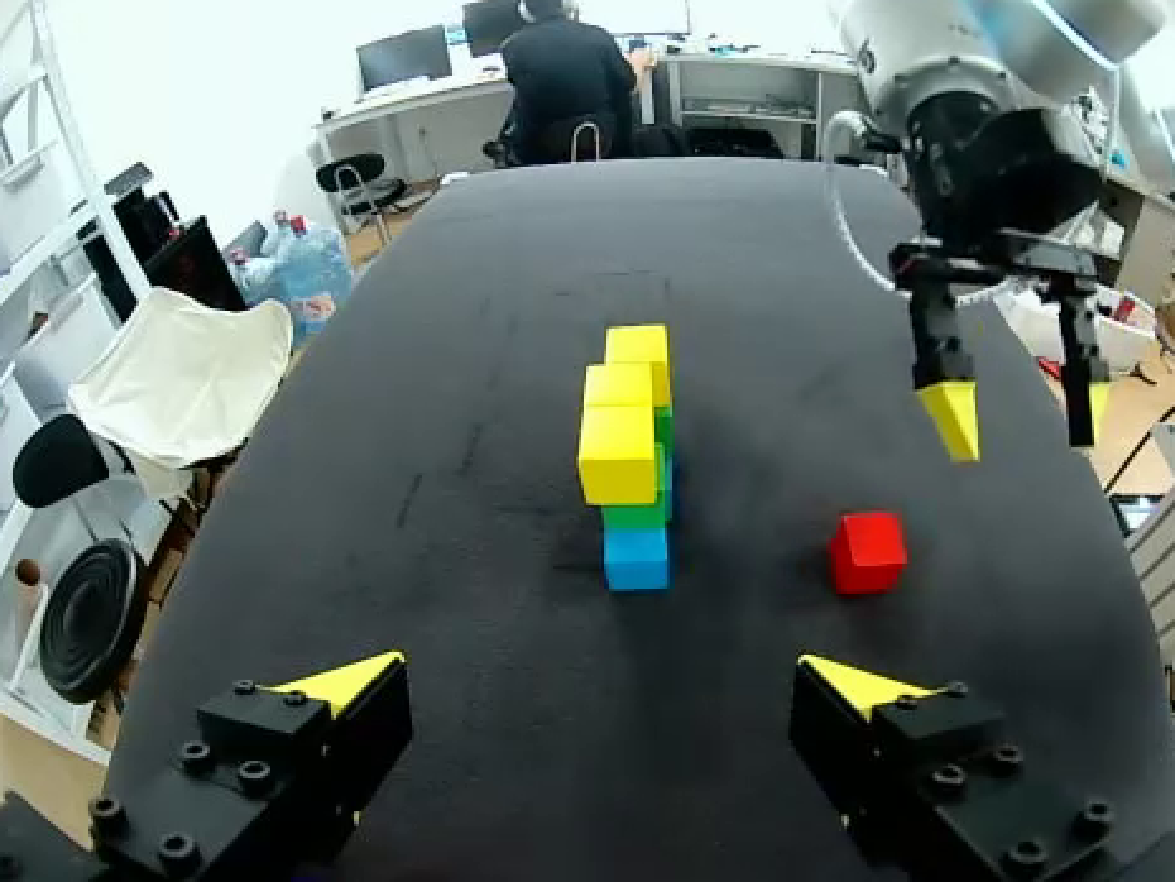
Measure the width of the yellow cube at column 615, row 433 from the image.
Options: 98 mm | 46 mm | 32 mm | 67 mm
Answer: 32 mm
